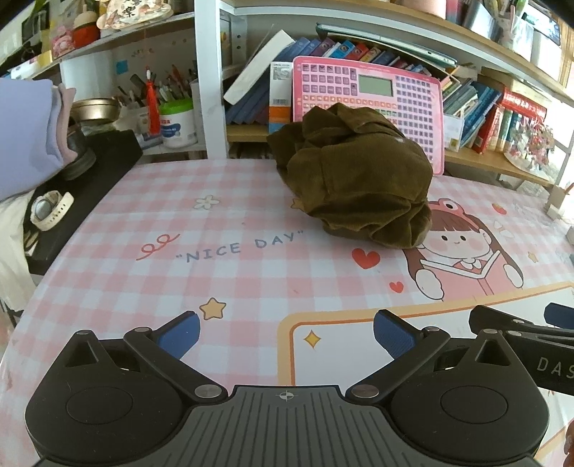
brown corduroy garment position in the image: (353, 179)
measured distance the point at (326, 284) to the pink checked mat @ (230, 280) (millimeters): 100
